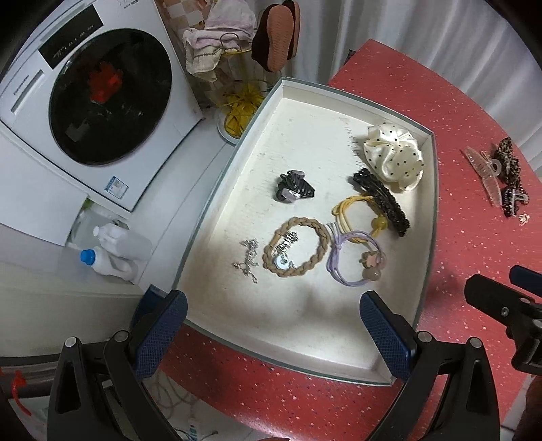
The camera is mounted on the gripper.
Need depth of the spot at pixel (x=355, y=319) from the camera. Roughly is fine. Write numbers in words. one hundred seventy-two millimetres
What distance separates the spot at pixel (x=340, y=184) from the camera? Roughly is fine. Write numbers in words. two hundred three millimetres
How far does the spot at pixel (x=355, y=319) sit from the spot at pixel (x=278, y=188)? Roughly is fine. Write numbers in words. one hundred forty-two millimetres
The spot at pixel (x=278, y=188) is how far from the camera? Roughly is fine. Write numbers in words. one hundred ninety-three millimetres
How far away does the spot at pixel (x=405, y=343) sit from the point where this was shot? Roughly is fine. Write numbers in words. sixty-two millimetres
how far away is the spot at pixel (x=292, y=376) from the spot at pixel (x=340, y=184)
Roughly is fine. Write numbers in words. one hundred ninety-five millimetres
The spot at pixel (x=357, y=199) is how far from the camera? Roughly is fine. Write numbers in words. one hundred ninety-five millimetres
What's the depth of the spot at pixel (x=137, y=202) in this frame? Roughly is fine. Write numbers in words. seven hundred ninety-nine millimetres
